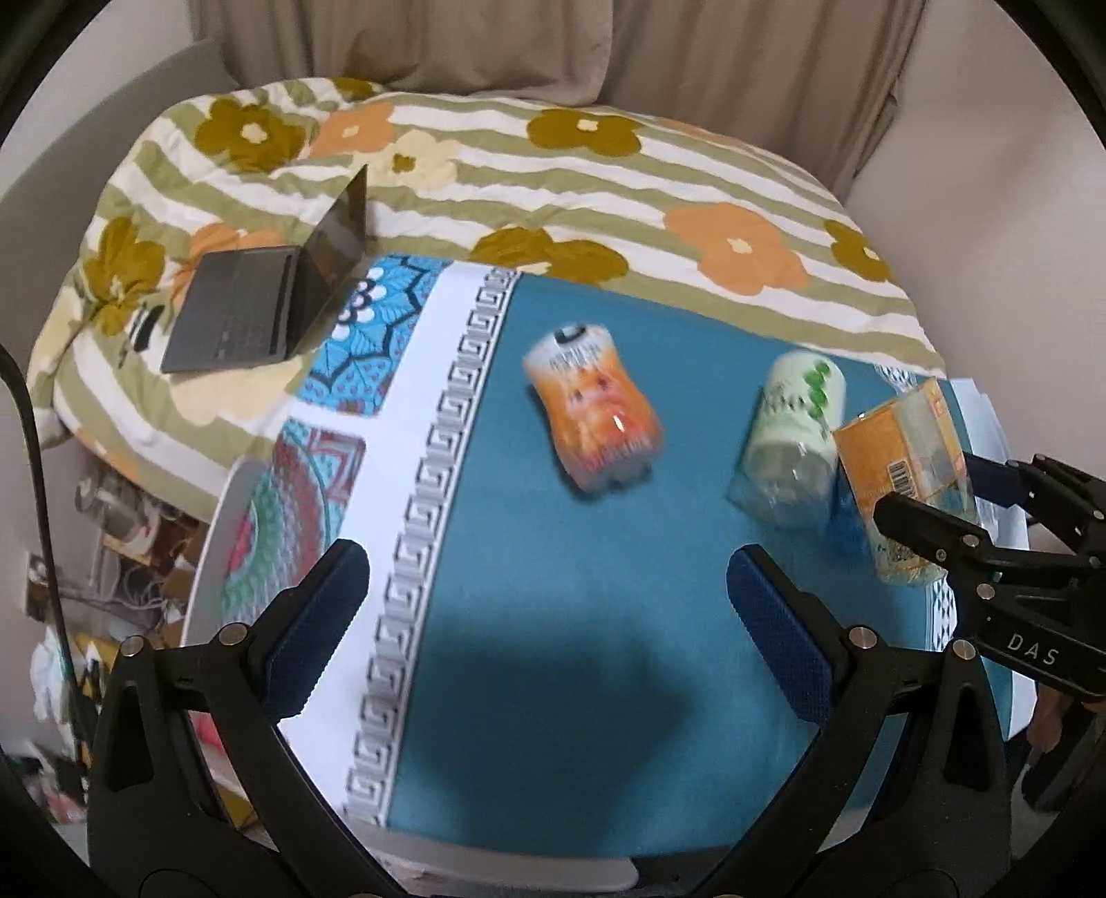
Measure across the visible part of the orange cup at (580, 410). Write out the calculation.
Actual span: about 5.2 cm
Edge pixels: (549, 423), (638, 388)
Span in the image = sqrt((638 - 549)^2 + (423 - 388)^2) = 96 px
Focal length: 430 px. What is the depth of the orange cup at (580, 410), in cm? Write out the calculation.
Distance = focal length * actual span / span in the image = 430 * 5.2 / 96 = 23.3 cm
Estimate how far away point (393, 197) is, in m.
0.667
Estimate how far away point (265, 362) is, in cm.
48.8
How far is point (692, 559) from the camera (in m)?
0.241
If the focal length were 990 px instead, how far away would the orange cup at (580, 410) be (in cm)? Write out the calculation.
Distance = focal length * actual span / span in the image = 990 * 5.2 / 96 = 53.6 cm
